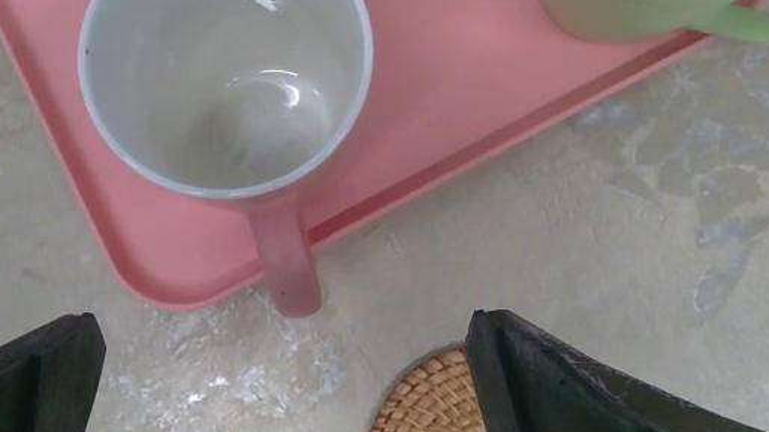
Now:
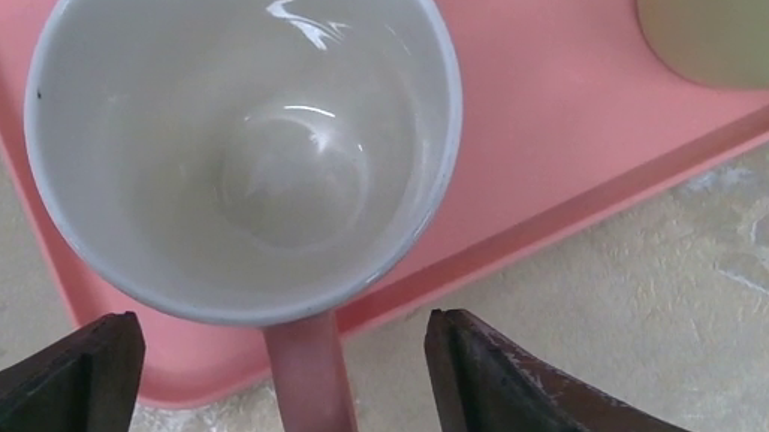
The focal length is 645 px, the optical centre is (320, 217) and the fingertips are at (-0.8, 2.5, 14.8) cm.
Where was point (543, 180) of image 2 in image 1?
[469, 120]
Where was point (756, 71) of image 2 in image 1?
[622, 27]
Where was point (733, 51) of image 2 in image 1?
[596, 11]
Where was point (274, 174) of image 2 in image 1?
[257, 126]
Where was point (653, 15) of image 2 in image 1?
out of view
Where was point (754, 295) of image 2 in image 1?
[636, 203]
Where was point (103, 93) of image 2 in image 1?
[127, 64]
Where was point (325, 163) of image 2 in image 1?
[295, 114]
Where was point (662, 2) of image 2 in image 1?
out of view
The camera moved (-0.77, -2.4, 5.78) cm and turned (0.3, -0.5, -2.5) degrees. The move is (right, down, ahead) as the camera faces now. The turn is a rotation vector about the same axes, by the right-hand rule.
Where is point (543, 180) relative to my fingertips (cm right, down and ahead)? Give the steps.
Match in image 1: (469, 120)
Lens distortion: small
Corrected for the turn = (469, 120) rotated by (-0.3, 0.5, 2.5) degrees = (479, 130)
Parallax in x = 479 - 543 = -64 px
Pixels from centre = 479 - 320 = 159 px
Depth = (focal length · move right - pixels from centre · move ahead) / parallax = (645 · (-0.77) - 159 · 5.78) / (-64) = (-496.65 - 919.02) / (-64) = -1415.67 / (-64) = 22.1 cm
Right of the camera = (x - centre x) · depth / focal length = (543 - 320) · 22.1 / 645 = 7.6 cm
Down from the camera = (y - centre y) · depth / focal length = (180 - 217) · 22.1 / 645 = -1.3 cm
From the fingertips = (right, down, depth) - fingertips = (7.6, -1.3, 22.1) - (-0.8, 2.5, 14.8) = (8.4, -3.8, 7.3) cm
Between the fingers? no
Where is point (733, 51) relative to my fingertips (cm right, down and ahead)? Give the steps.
Match in image 1: (596, 11)
Lens distortion: small
Corrected for the turn = (596, 11) rotated by (-0.3, 0.5, 2.5) degrees = (611, 26)
Parallax in x = 611 - 733 = -122 px
Pixels from centre = 611 - 320 = 291 px
Depth = (focal length · move right - pixels from centre · move ahead) / parallax = (645 · (-0.77) - 291 · 5.78) / (-122) = (-496.65 - 1681.98) / (-122) = -2178.63 / (-122) = 17.9 cm
Right of the camera ≈ 11.6 cm
Down from the camera ≈ -4.7 cm
From the fingertips = (right, down, depth) - fingertips = (11.6, -4.7, 17.9) - (-0.8, 2.5, 14.8) = (12.4, -7.2, 3.1) cm
Between the fingers? no
